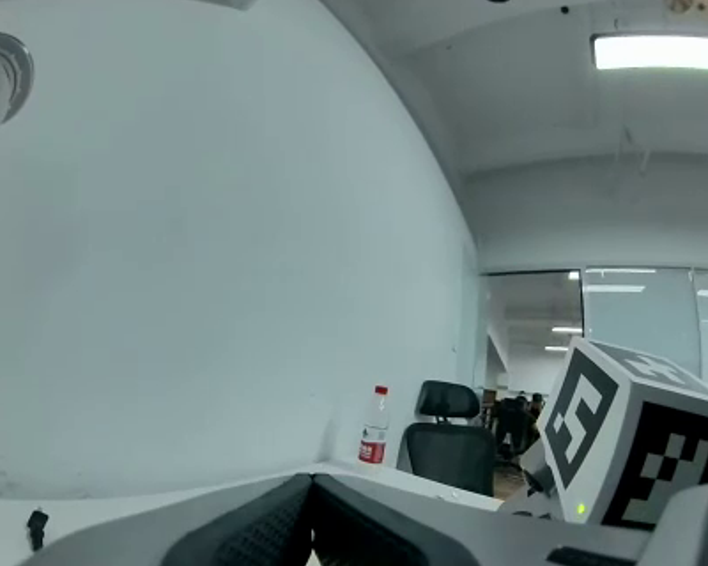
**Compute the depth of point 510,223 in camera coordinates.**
279.1 centimeters

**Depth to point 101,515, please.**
15.9 centimeters

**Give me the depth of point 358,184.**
87.9 centimeters

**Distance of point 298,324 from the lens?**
59.2 centimeters

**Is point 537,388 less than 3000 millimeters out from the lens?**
no

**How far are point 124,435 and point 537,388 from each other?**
697.9 centimeters

